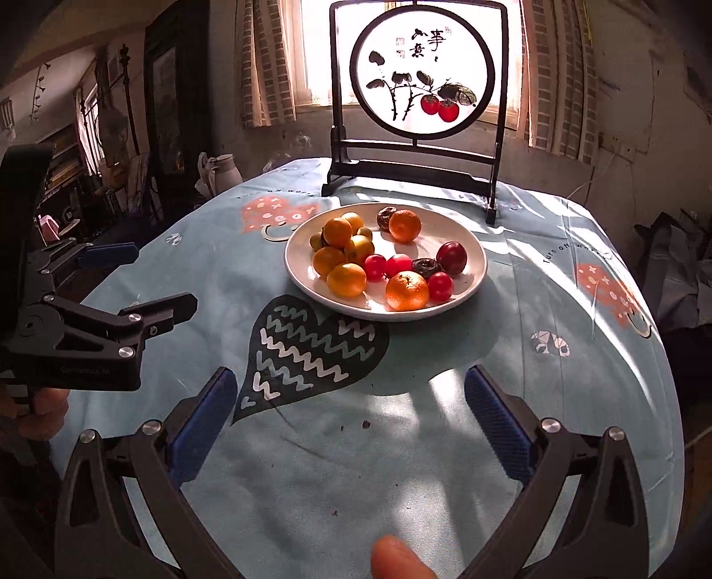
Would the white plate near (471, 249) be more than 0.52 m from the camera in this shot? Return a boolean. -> false
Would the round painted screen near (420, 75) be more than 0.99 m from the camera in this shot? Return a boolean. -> false
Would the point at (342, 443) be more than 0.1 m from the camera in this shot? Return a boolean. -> true
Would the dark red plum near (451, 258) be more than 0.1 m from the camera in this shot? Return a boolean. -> true
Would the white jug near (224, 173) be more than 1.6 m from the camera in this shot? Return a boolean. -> false
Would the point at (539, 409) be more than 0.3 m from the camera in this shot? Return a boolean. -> false
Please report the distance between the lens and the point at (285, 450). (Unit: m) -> 0.186 m
